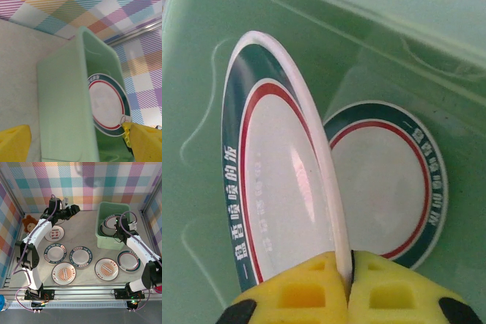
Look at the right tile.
Question: what is distance of the teal-rimmed plate at (276, 195) to the camera
a) 17 centimeters
b) 32 centimeters
c) 59 centimeters
Answer: a

Question: For my depth test, please say which of the surface at (361, 296) and the surface at (423, 31) is the farther object.
a) the surface at (361, 296)
b) the surface at (423, 31)
Answer: b

Question: Tell me how far into the scene the surface at (279, 305) sits, measured from the camera.
a) 6 centimeters
b) 3 centimeters
c) 2 centimeters
d) 4 centimeters
Answer: a

Question: Depth to the surface at (177, 156), please.
a) 29 centimeters
b) 50 centimeters
c) 17 centimeters
d) 10 centimeters
Answer: a

Question: camera to the surface at (424, 219) distance pls
a) 25 centimeters
b) 45 centimeters
Answer: a

Question: Depth estimate for the surface at (175, 135), please.
a) 9 centimeters
b) 50 centimeters
c) 28 centimeters
d) 16 centimeters
Answer: c

Question: Can you tell how far the surface at (190, 308) is from the camera?
a) 23 centimeters
b) 40 centimeters
Answer: a

